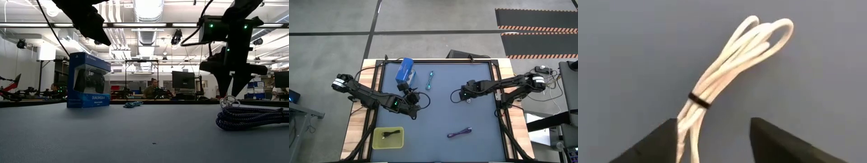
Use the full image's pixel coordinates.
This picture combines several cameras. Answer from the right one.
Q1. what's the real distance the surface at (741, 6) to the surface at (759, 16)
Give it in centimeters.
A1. 1.3 centimeters

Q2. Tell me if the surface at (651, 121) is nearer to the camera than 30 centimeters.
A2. Yep

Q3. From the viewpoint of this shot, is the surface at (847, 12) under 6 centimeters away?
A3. Nope

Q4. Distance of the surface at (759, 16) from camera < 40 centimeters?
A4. Yep

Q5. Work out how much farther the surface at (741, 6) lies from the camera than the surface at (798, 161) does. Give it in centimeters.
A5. 8.0 centimeters

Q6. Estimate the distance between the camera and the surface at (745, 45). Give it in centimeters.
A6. 11.9 centimeters

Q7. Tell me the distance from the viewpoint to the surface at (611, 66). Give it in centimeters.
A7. 14.4 centimeters

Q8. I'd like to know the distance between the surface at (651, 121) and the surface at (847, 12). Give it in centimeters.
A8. 14.2 centimeters

